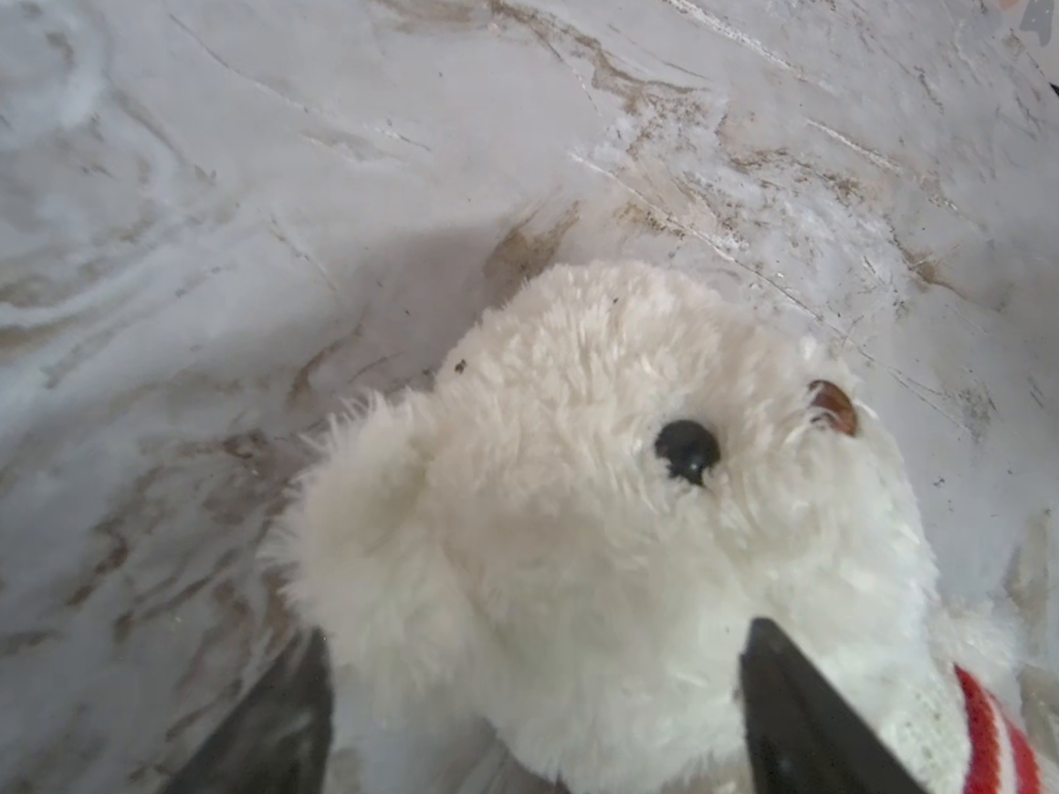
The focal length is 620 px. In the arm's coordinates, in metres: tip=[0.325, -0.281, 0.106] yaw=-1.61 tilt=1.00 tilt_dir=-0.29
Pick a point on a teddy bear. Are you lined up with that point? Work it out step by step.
Teddy bear: pixel (640, 479)
Spot straight below the gripper: (407, 671)
Error right in the picture ~ 0.025 m
Error up in the picture ~ 0.031 m
Picture right, in the arm's axes = (cos(yaw), sin(yaw)) = (cos(-1.61), sin(-1.61)) = (-0.039, -0.999)
Picture up, in the arm's axes = (-sin(yaw), cos(yaw)) = (0.999, -0.039)
Move = error right * picture right + error up * picture up = 0.025 * (-0.039, -0.999) + 0.031 * (0.999, -0.039) = (0.030, -0.026) m
Target = tip + move = (0.325, -0.281) + (0.030, -0.026) = (0.355, -0.307) m
Length of the move = sqrt(0.030**2 + (-0.026)**2) = 0.040 m
Lined up (within 0.02 m)? 0.040 >= 0.02, so no
